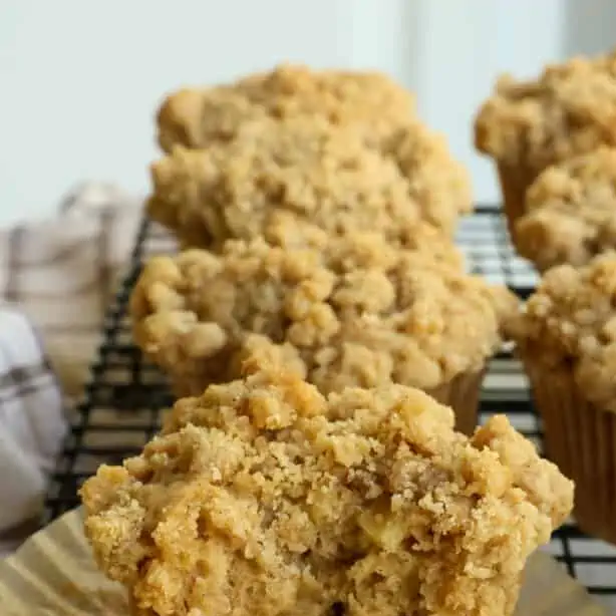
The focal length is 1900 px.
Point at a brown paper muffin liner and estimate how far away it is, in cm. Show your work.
Pixel: (462, 398)
Opposite edges: (460, 375), (465, 433)
Apparent size = sqrt((465 - 460)**2 + (433 - 375)**2) = 58 px
Physical size ~ 1.2 cm
Depth = focal length * physical size / apparent size = 1900 * 1.2 / 58 = 39.3 cm
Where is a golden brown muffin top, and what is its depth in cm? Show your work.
Pixel: (316, 498)
Opposite edges: (86, 506), (571, 489)
Apparent size = sqrt((571 - 86)**2 + (506 - 489)**2) = 485 px
Physical size ~ 8.0 cm
Depth = focal length * physical size / apparent size = 1900 * 8.0 / 485 = 31.3 cm
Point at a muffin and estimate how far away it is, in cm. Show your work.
Pixel: (325, 563)
Opposite edges: (94, 551), (522, 571)
Apparent size = sqrt((522 - 94)**2 + (571 - 551)**2) = 428 px
Physical size ~ 7.1 cm
Depth = focal length * physical size / apparent size = 1900 * 7.1 / 428 = 31.5 cm
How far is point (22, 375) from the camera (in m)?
0.42
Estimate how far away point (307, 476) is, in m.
0.31
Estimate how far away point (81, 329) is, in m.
0.48
